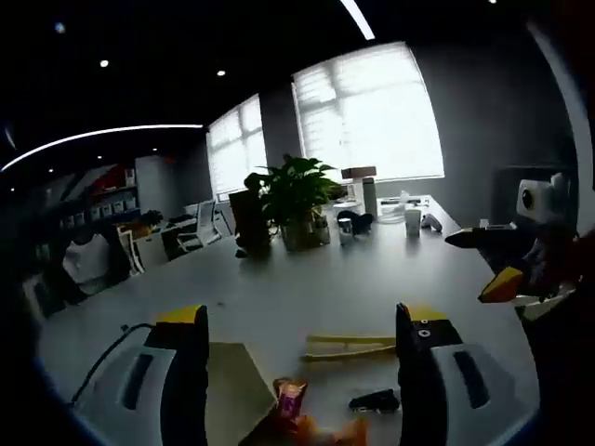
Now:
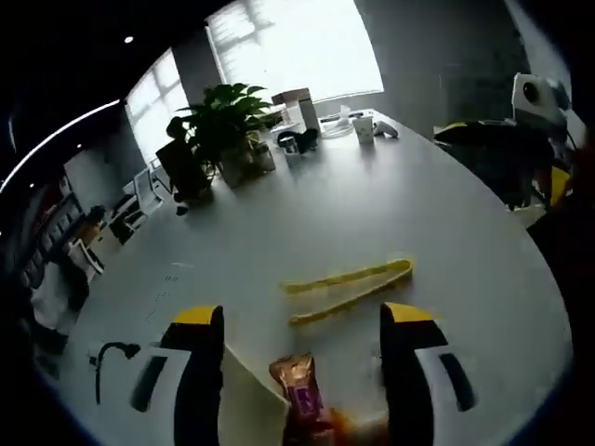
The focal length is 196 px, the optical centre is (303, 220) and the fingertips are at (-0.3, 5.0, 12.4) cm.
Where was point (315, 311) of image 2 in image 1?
[324, 355]
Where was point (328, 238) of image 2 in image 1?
[354, 310]
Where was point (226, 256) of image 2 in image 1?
[269, 304]
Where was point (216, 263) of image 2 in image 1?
[259, 307]
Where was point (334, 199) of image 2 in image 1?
[369, 281]
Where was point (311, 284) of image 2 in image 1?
[329, 338]
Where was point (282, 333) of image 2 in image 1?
[293, 363]
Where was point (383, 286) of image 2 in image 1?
[384, 349]
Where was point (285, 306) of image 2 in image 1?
[303, 349]
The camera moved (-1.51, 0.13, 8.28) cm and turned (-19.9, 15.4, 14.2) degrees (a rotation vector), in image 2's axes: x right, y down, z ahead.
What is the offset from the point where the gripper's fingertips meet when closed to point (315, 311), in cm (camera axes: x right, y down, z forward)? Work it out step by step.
Same point in image 1: (324, 355)
Lens distortion: too large to triangulate
Depth ≈ 18.5 cm
Right of the camera ≈ 1.3 cm
Down from the camera ≈ 9.4 cm
From the fingertips = (right, down, depth) − fingertips = (1.3, 9.4, 18.5) − (-0.3, 5.0, 12.4) = (1.6, 4.4, 6.1) cm
Between the fingers? no
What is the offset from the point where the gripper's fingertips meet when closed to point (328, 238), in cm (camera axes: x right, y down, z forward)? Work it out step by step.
Same point in image 1: (354, 310)
Lens distortion: too large to triangulate
Depth ≈ 27.4 cm
Right of the camera = (x − centre x) × depth / focal length = (328 − 303) × 27.4 / 196 = 3.5 cm
Down from the camera = (y − centre y) × depth / focal length = (238 − 220) × 27.4 / 196 = 2.5 cm
From the fingertips = (right, down, depth) − fingertips = (3.5, 2.5, 27.4) − (-0.3, 5.0, 12.4) = (3.8, -2.5, 15.0) cm
Between the fingers? no
